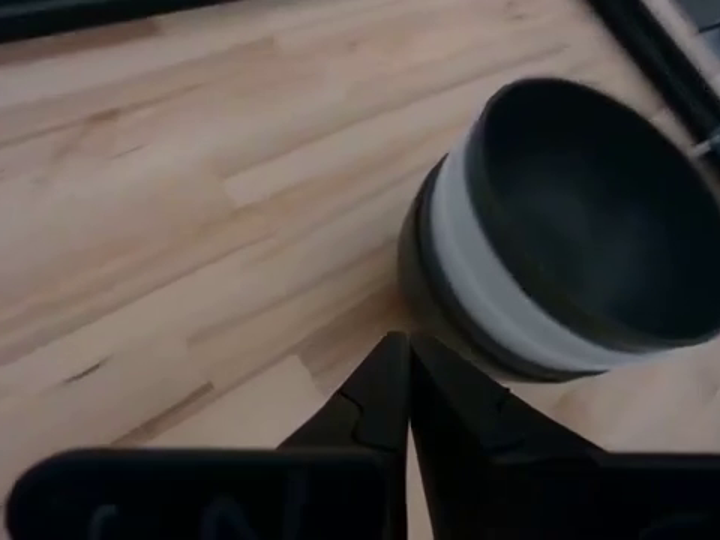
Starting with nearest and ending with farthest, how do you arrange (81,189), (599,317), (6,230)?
(599,317), (6,230), (81,189)

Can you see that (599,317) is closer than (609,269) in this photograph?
Yes

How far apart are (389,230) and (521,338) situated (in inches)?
5.97

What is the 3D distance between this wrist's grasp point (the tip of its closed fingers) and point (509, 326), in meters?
0.119

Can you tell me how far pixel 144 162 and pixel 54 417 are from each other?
151 millimetres

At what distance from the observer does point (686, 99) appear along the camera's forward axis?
55.8 cm

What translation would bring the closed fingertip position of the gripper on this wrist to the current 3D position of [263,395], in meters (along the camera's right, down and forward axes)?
(-0.066, 0.050, 0.162)

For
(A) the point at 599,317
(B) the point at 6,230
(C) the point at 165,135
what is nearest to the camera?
(A) the point at 599,317

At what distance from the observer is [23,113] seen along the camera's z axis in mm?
278

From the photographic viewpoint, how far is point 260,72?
35.4 cm

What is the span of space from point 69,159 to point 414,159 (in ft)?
0.762

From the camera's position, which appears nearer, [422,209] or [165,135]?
[422,209]

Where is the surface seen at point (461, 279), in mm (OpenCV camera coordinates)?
(47, 5, 225)

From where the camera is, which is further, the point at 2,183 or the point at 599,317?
the point at 2,183

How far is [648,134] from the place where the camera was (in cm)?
26.5

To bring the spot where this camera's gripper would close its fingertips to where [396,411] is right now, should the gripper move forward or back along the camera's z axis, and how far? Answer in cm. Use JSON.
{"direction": "back", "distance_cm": 4.0}

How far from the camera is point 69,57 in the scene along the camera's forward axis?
30.1 centimetres

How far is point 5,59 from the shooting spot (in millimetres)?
286

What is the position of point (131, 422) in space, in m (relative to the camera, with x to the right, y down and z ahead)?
(-0.115, 0.076, 0.242)

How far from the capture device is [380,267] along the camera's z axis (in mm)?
331

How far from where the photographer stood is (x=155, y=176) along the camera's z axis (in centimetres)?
29.4

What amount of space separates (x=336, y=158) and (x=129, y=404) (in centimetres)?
20.7

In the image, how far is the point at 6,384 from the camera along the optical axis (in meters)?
0.229

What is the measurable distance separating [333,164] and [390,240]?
0.068 m

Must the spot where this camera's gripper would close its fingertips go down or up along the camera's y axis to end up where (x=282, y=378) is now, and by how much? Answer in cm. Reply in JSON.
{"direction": "down", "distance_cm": 4.2}

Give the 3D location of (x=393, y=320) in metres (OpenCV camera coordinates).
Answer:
(0.022, 0.033, 0.320)

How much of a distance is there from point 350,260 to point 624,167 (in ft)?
0.571
